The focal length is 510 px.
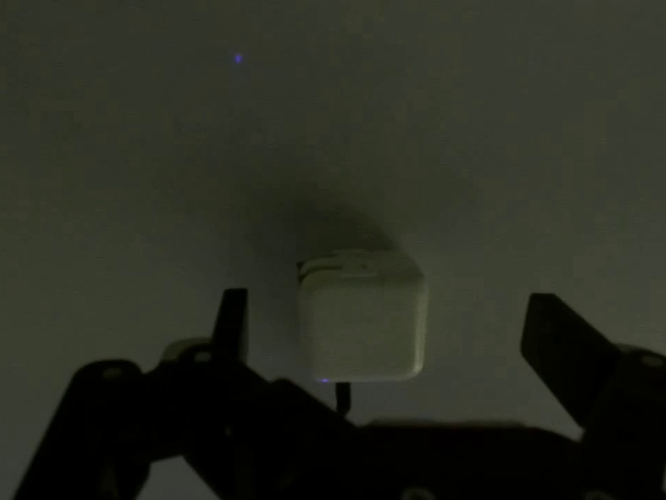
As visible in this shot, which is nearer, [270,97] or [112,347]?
[270,97]

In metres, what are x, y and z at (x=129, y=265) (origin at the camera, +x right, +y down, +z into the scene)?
(-0.081, 0.006, 0.198)

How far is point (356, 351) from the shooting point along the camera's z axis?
0.594 ft

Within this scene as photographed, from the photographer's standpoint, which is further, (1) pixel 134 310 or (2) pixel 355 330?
(1) pixel 134 310

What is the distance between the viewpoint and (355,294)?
0.572ft

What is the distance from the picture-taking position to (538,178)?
0.199 meters

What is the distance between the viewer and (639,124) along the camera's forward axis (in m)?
0.195

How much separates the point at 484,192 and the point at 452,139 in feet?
0.079

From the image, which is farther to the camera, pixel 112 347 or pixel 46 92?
pixel 112 347

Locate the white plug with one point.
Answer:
[365, 319]

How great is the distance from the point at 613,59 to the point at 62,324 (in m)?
0.233

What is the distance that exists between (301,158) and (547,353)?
0.105 meters

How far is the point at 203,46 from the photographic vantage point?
0.174 m

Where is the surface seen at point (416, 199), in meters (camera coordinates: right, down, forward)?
(0.032, -0.019, 0.198)

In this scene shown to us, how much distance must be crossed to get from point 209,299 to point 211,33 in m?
0.100

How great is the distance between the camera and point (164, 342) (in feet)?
0.688

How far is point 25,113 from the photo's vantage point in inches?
6.94

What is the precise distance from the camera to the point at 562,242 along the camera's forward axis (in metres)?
0.208
